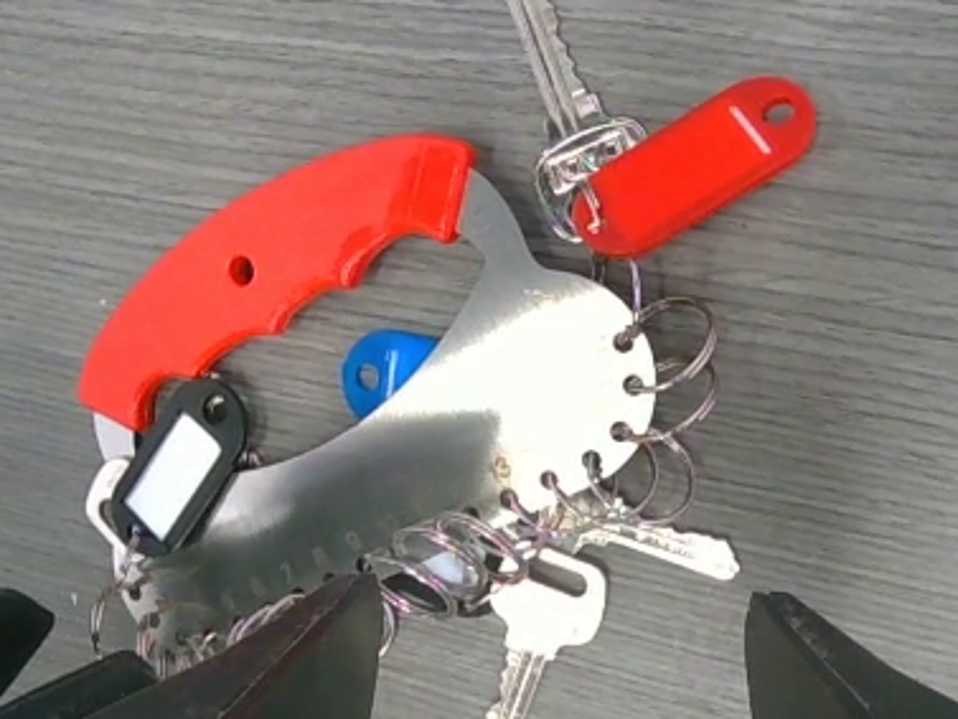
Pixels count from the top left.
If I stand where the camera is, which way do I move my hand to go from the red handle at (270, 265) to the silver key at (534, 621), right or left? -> Right
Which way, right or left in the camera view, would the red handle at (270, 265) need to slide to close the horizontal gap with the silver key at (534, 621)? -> Right
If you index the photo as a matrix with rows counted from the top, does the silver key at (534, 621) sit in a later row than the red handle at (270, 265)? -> Yes
